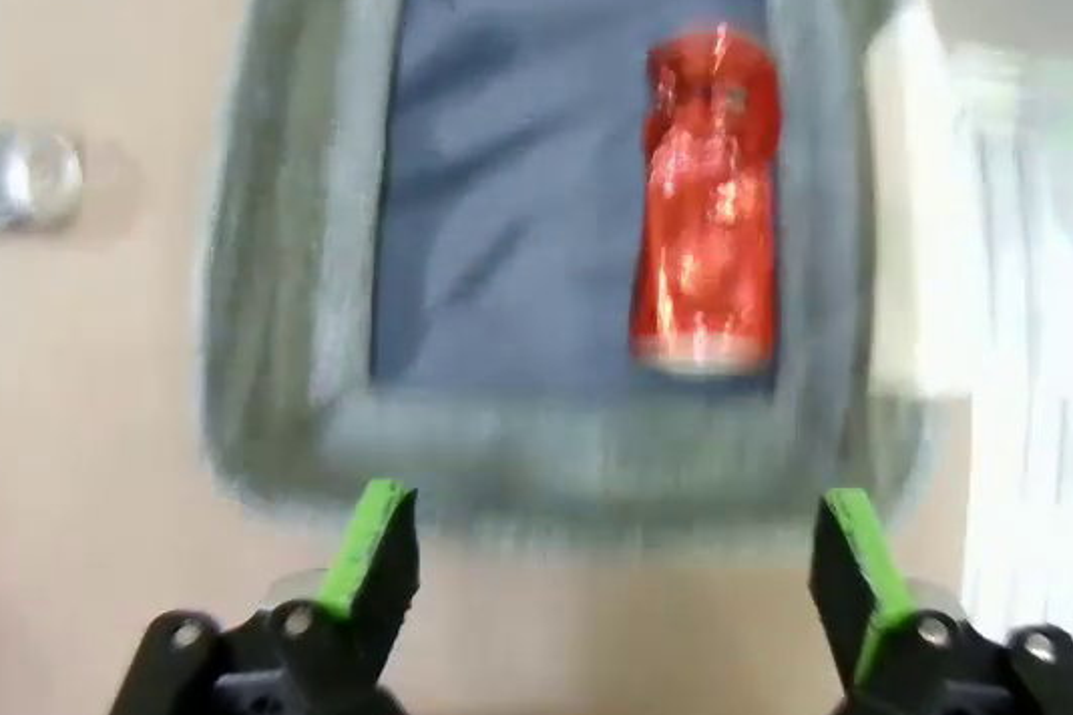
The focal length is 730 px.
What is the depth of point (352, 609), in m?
0.103
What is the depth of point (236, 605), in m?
0.294
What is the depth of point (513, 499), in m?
0.245
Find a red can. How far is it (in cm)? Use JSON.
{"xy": [706, 276], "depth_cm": 23.1}
